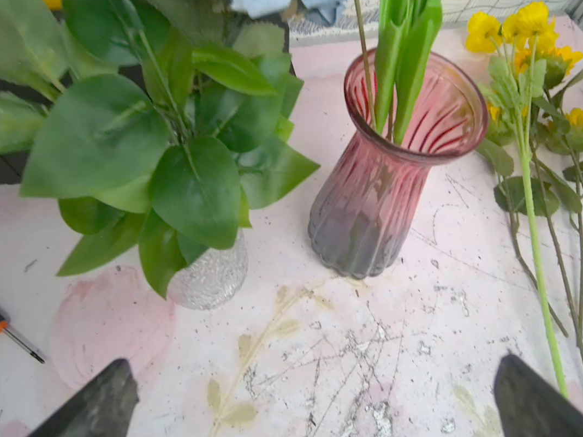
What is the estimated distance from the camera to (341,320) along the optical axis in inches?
15.21

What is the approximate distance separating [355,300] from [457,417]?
0.133 metres

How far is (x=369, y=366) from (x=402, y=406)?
0.042m

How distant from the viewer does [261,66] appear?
19.1 centimetres

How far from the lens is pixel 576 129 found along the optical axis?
1.507ft

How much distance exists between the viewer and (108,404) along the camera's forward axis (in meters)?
0.091

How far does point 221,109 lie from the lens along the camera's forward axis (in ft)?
0.643

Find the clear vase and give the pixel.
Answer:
(213, 275)

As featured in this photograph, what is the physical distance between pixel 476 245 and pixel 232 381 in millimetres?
305

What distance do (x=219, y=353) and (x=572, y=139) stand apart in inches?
20.00

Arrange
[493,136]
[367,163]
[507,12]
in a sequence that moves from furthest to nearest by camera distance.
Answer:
[507,12] > [493,136] > [367,163]

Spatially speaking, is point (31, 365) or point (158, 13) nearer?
point (158, 13)

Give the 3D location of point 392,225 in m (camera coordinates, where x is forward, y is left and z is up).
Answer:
(0.316, -0.088, -0.004)

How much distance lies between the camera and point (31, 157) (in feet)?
0.486

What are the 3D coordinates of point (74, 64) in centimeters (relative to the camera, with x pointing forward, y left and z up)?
(16.3, 9.6, 6.5)

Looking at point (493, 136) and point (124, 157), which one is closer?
point (124, 157)

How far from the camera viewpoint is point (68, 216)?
18.4 centimetres

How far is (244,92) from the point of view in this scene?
19.0 centimetres
